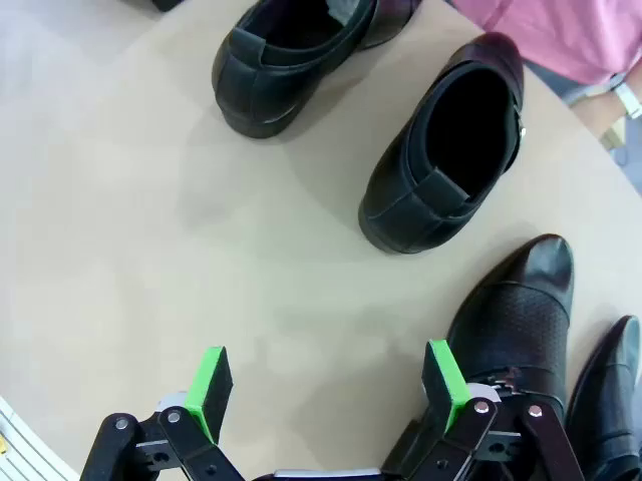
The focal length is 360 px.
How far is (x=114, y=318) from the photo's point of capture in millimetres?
240

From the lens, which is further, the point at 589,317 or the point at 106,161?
the point at 589,317

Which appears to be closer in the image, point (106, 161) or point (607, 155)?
point (106, 161)

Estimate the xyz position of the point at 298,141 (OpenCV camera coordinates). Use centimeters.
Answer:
(-1.8, -8.5, 28.1)

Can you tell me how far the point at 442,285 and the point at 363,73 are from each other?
0.20 m

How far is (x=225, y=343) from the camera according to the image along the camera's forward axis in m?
0.25

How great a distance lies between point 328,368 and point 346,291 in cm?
5.9

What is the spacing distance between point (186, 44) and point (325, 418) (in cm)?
33.9

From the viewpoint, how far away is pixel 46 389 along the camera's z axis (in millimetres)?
220

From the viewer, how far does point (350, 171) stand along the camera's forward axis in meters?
0.28

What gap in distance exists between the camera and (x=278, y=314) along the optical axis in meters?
0.26

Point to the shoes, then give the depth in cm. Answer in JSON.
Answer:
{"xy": [446, 150], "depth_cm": 22.0}

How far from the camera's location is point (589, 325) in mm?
300

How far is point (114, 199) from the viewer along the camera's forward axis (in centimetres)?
25.2

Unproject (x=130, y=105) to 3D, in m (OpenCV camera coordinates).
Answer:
(-0.161, -0.122, 0.265)

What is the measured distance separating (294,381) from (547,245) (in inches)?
9.41

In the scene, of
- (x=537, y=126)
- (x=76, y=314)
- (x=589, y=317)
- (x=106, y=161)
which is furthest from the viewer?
(x=537, y=126)

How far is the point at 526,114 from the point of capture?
1.064 feet

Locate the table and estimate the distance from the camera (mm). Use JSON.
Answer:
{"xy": [121, 230], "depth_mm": 250}
